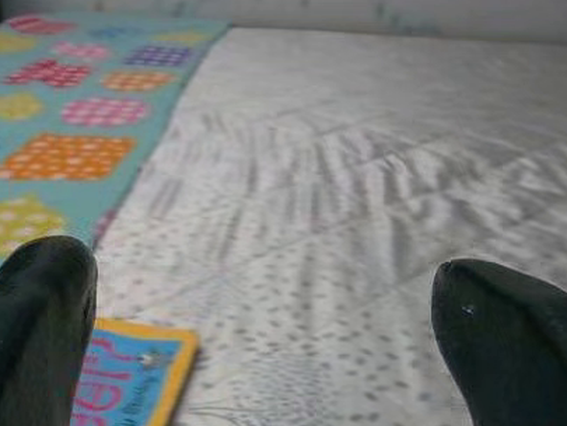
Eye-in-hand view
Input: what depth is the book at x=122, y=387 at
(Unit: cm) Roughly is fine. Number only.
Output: 32
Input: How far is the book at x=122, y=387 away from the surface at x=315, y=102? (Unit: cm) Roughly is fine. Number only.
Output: 63
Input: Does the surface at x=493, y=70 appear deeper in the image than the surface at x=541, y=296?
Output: yes
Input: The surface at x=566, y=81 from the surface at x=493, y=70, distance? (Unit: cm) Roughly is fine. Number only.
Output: 13
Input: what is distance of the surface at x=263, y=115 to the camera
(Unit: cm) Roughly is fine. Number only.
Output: 81
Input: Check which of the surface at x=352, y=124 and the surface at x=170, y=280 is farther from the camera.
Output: surface at x=352, y=124
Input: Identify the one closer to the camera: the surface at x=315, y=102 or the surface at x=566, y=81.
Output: surface at x=315, y=102
